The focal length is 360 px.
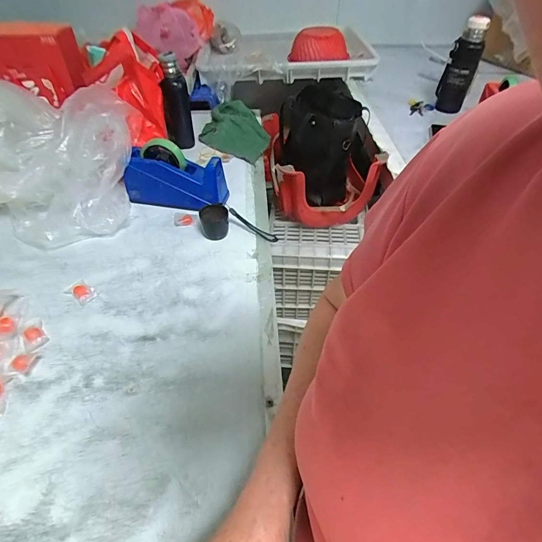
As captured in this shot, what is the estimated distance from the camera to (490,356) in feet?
0.55

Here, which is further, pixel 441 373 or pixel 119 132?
pixel 119 132

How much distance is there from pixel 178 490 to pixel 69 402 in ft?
0.60

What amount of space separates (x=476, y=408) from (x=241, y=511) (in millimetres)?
212

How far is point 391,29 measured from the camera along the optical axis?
54.74 inches

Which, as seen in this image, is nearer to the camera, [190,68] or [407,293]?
[407,293]

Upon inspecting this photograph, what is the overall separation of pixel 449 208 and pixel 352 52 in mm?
1478

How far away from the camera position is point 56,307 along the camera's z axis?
0.56 metres

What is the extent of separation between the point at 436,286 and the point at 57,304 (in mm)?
570

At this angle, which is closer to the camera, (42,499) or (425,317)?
(425,317)

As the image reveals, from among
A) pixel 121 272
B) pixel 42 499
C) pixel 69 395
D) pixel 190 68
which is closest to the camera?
pixel 42 499

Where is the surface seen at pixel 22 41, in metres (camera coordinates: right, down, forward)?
(-0.566, -0.523, 0.812)

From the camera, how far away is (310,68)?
116.7cm

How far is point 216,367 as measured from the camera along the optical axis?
1.620 feet

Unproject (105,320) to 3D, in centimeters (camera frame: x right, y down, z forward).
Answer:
(-25.3, 7.5, 54.6)

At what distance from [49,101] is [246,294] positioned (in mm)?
870

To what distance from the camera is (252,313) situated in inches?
22.05

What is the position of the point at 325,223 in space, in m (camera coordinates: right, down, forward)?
(0.140, -0.122, 0.915)

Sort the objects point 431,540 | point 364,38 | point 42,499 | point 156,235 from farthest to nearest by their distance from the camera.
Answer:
point 364,38
point 156,235
point 42,499
point 431,540

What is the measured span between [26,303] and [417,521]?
60.5cm

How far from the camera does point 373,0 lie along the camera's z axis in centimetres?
135.8

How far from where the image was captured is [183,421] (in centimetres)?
44.2

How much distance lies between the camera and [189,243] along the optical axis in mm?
673
